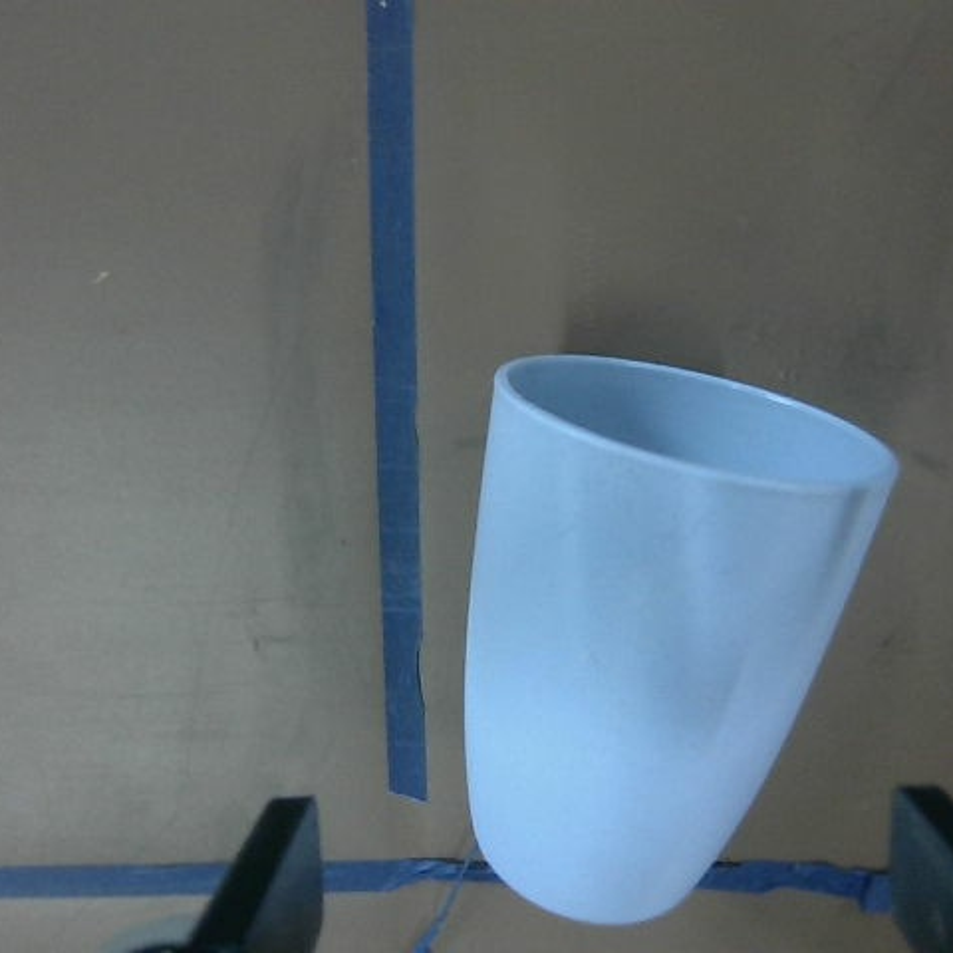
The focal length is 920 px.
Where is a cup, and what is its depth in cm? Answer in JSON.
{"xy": [678, 521], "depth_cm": 14.9}
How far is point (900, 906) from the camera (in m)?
0.142
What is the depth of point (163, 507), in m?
0.225
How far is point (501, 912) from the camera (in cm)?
25.4
